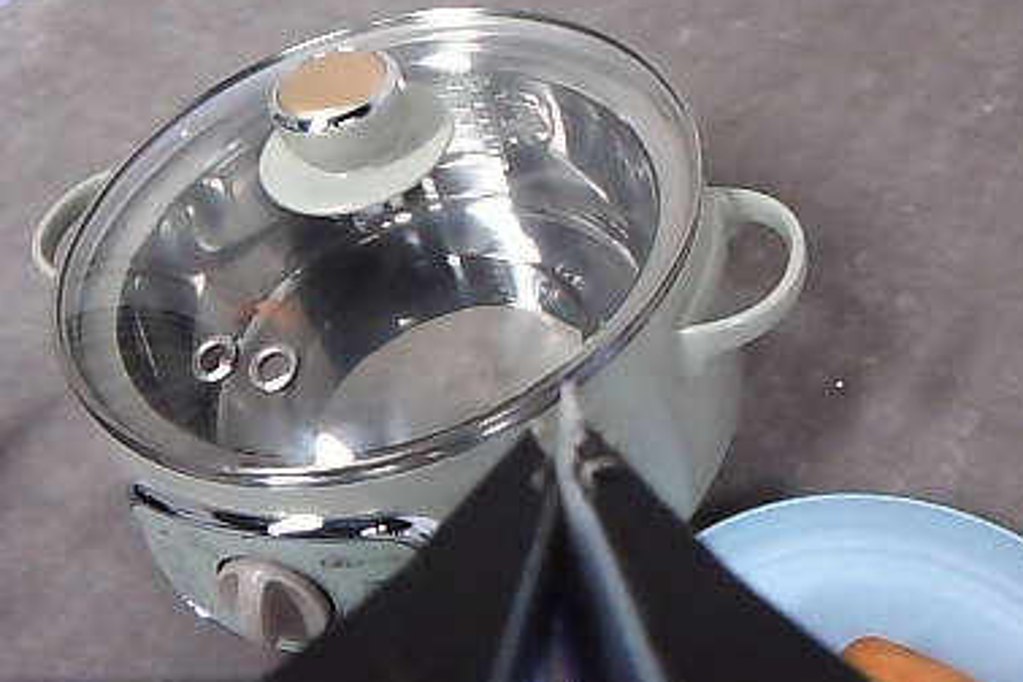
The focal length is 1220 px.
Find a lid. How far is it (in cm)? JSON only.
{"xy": [407, 225], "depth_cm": 53.9}
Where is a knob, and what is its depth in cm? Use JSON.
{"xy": [280, 604], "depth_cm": 39.9}
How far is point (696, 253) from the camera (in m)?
0.411
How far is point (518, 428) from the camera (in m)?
0.370
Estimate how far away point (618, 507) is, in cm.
10.8
